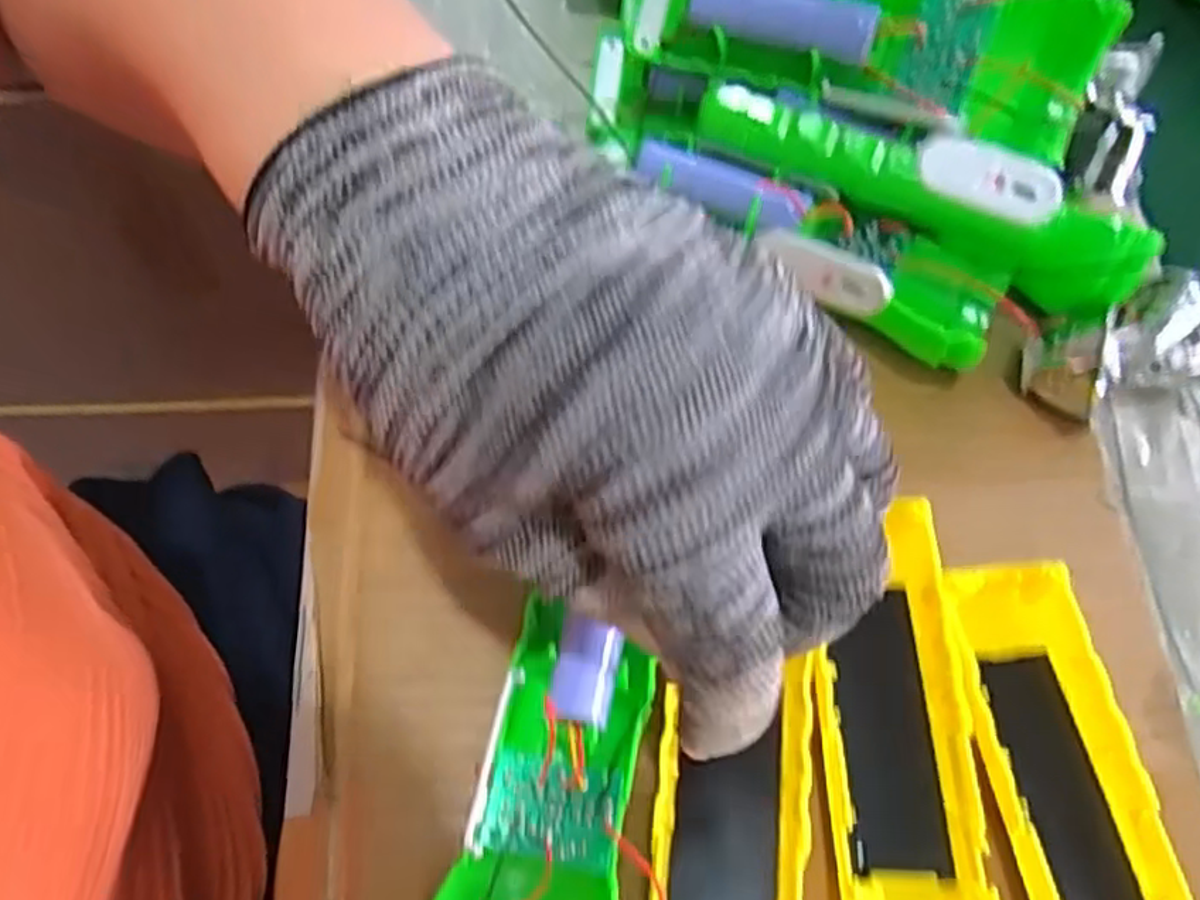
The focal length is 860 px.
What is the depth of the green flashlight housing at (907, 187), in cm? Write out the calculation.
Opposite edges: (715, 84), (1138, 288)
True size ≈ 16.5 cm
Size in pixels = √((1138 - 715)² + (288 - 84)²) = 470 px
Distance from the camera = focal length × true size / size in pixels = 860 × 16.5 / 470 = 30.2 cm
